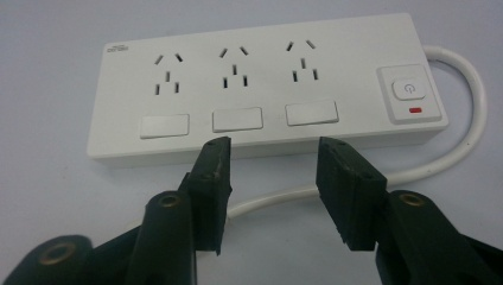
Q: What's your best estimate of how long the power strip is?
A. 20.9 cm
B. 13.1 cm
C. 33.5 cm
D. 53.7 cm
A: A.
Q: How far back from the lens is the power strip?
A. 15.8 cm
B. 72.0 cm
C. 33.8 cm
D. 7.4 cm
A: A.
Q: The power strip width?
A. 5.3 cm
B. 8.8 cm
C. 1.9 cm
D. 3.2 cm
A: B.
